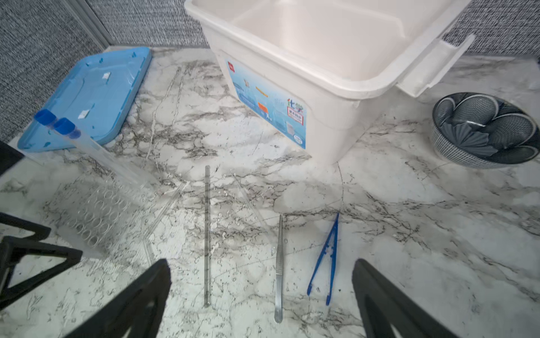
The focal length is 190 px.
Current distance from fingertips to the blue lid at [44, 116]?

That's about 28.5 cm.

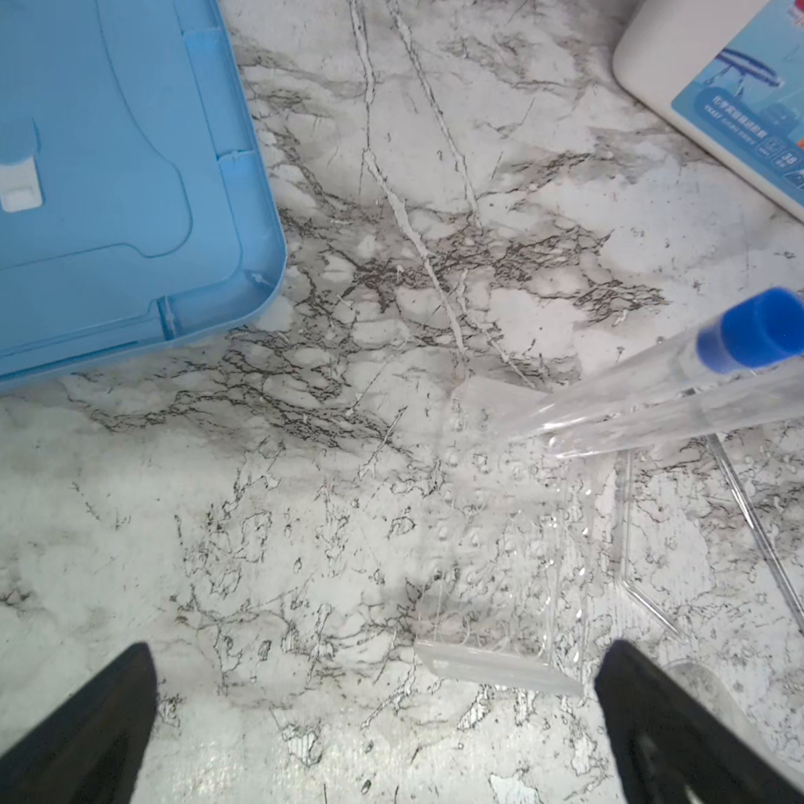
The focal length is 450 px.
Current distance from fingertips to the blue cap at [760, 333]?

That's about 11.2 cm.

